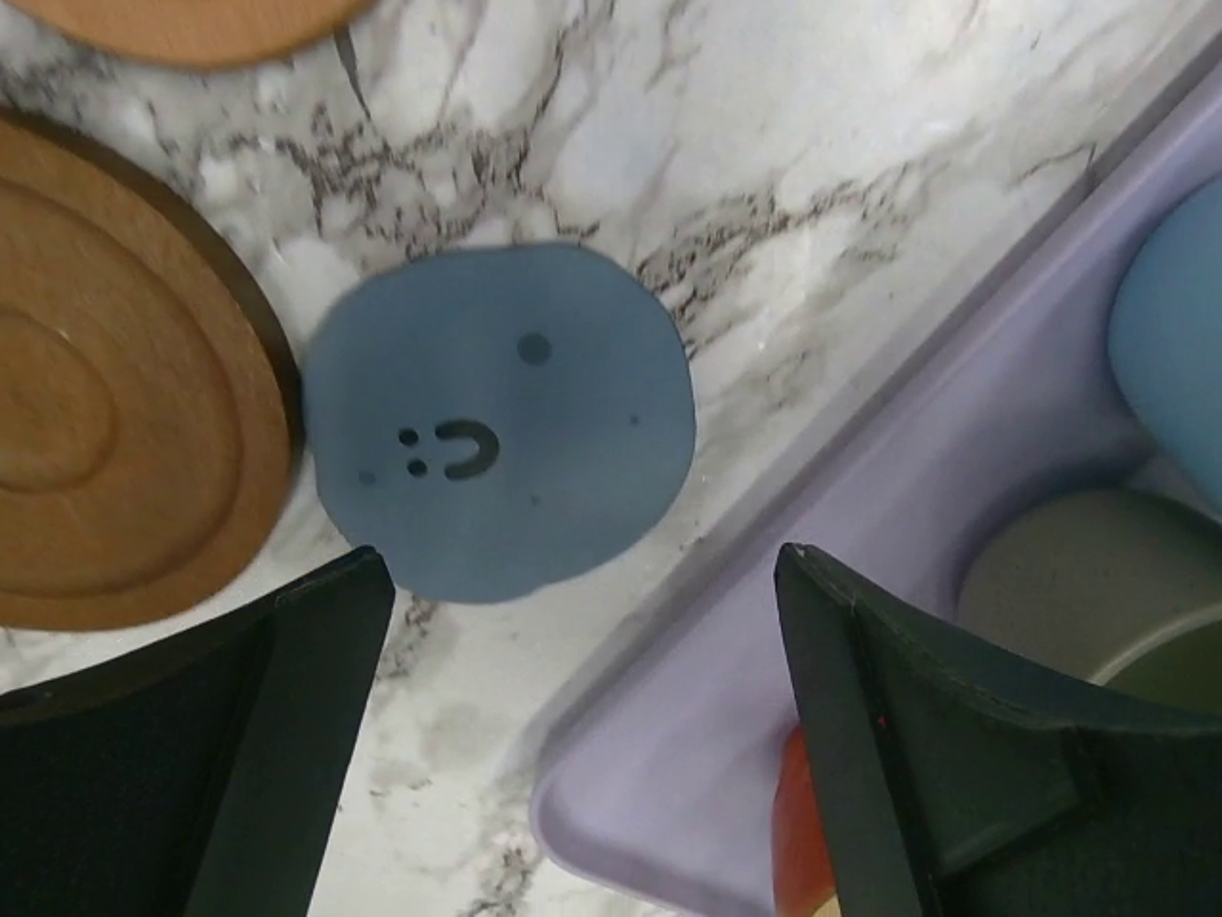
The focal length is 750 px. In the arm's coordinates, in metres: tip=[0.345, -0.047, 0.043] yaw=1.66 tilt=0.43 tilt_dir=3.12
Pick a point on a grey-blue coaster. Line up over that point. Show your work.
Grey-blue coaster: at (499, 421)
Where the gripper would land: (579, 500)
Error right in the picture ≈ -0.017 m
Error up in the picture ≈ 0.021 m
Picture right, in the arm's axes = (cos(yaw), sin(yaw)) = (cos(1.66), sin(1.66)) = (-0.089, 0.996)
Picture up, in the arm's axes = (-sin(yaw), cos(yaw)) = (-0.996, -0.089)
Move = error right * picture right + error up * picture up = -0.017 * (-0.089, 0.996) + 0.021 * (-0.996, -0.089) = (-0.019, -0.019) m
Target = tip + move = (0.345, -0.047) + (-0.019, -0.019) = (0.326, -0.066) m
Distance to move = sqrt((-0.019)^2 + (-0.019)^2) = 0.027 m
Lined up before moving (within 0.02 m)? 0.027 >= 0.02, so no
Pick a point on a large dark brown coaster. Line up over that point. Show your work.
Large dark brown coaster: at (115, 459)
Where the gripper would land: (579, 500)
Error right in the picture ≈ -0.095 m
Error up in the picture ≈ 0.018 m
Picture right, in the arm's axes = (cos(yaw), sin(yaw)) = (cos(1.66), sin(1.66)) = (-0.089, 0.996)
Picture up, in the arm's axes = (-sin(yaw), cos(yaw)) = (-0.996, -0.089)
Move = error right * picture right + error up * picture up = -0.095 * (-0.089, 0.996) + 0.018 * (-0.996, -0.089) = (-0.009, -0.096) m
Target = tip + move = (0.345, -0.047) + (-0.009, -0.096) = (0.336, -0.143) m
Distance to move = sqrt((-0.009)^2 + (-0.096)^2) = 0.096 m
Lined up before moving (within 0.02 m)? 0.096 >= 0.02, so no
